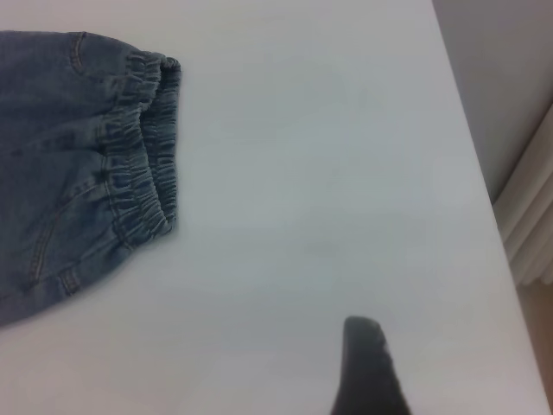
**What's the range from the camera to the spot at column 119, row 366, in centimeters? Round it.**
Its depth is about 42 centimeters.

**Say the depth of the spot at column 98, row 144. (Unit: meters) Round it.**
Around 0.53 meters.

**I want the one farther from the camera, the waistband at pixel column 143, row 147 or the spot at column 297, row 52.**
The spot at column 297, row 52 is further.

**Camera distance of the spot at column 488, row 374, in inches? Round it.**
Estimated at 16 inches.

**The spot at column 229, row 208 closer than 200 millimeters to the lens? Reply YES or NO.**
NO.

